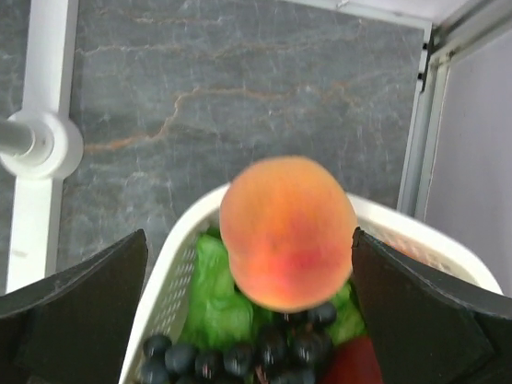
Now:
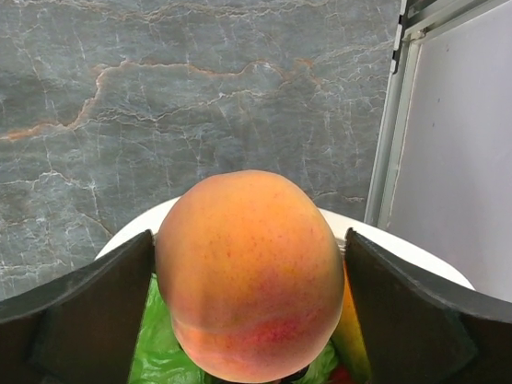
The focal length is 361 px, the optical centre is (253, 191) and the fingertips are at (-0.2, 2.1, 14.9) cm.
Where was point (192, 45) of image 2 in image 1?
[248, 74]
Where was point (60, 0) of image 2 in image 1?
[151, 46]
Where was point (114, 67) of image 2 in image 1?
[188, 93]
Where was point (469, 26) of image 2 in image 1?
[489, 49]
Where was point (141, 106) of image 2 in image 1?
[208, 122]
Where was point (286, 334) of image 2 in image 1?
[311, 264]
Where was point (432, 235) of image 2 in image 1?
[458, 233]
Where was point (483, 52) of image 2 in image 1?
[500, 70]
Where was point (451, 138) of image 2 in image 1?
[475, 146]
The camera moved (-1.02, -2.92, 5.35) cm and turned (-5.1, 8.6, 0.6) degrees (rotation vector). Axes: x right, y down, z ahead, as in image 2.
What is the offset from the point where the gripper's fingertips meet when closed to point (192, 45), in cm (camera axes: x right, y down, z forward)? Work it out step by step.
Match in image 1: (248, 74)
Lens distortion: small
Corrected for the turn = (248, 74) rotated by (5.1, -8.6, -0.6) degrees = (191, 36)
Shift in y = 36 − 45 = -9 px, too small to triangulate
Depth by eye ≈ 25.1 cm
Right of the camera = (x − centre x) × depth ÷ focal length = (192 − 253) × 25.1 ÷ 361 = -4.2 cm
Down from the camera = (y − centre y) × depth ÷ focal length = (45 − 191) × 25.1 ÷ 361 = -10.2 cm
Offset = (right, down, depth) − fingertips = (-4.2, -10.2, 25.1) − (-0.2, 2.1, 14.9) = (-4.0, -12.3, 10.2) cm
Is that point where the fingertips would close? no
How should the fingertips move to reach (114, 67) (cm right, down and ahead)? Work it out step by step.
Match in image 1: (188, 93)
Lens distortion: small
Corrected for the turn = (188, 93) rotated by (5.1, -8.6, -0.6) degrees = (126, 54)
Shift in y = 54 − 67 = -13 px
Pixels from centre = 54 − 191 = -137 px
Depth = (focal length × move down − pixels from centre × move ahead) ÷ shift = (361 × (-2.92) − (-137) × 5.35) ÷ (-13) = (-1054.12 − (-732.95)) ÷ (-13) = -321.17 ÷ (-13) = 24.7 cm
Right of the camera ≈ -9.6 cm
Down from the camera ≈ -8.6 cm
Offset = (right, down, depth) − fingertips = (-9.6, -8.6, 24.7) − (-0.2, 2.1, 14.9) = (-9.4, -10.7, 9.8) cm
Is that point where the fingertips would close? no
